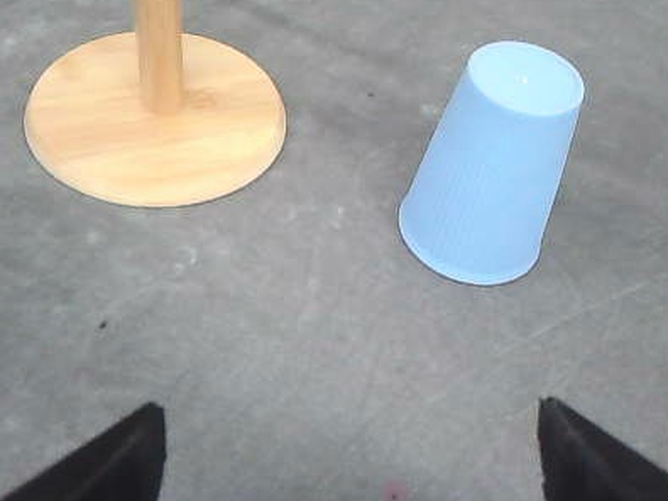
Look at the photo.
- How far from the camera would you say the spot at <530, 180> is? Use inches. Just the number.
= 14.4
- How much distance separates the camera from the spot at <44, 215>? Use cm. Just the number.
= 40.8
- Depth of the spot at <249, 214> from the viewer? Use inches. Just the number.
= 16.8
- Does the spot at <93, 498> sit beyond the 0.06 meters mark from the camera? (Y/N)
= Y.
